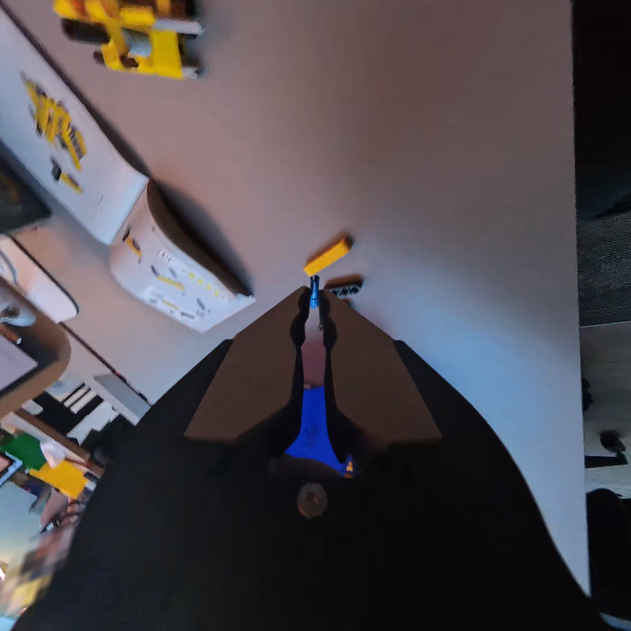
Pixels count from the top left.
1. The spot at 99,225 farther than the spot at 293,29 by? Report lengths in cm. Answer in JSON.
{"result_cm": 11.6}
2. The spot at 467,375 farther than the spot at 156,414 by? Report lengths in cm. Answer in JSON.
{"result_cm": 14.2}
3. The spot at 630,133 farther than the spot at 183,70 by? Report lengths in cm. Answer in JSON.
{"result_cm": 6.5}
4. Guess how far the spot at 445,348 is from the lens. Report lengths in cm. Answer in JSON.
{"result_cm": 20.3}
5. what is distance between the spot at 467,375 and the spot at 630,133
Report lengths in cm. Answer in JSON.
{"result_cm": 22.9}
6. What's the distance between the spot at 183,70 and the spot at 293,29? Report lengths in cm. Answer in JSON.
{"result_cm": 6.4}
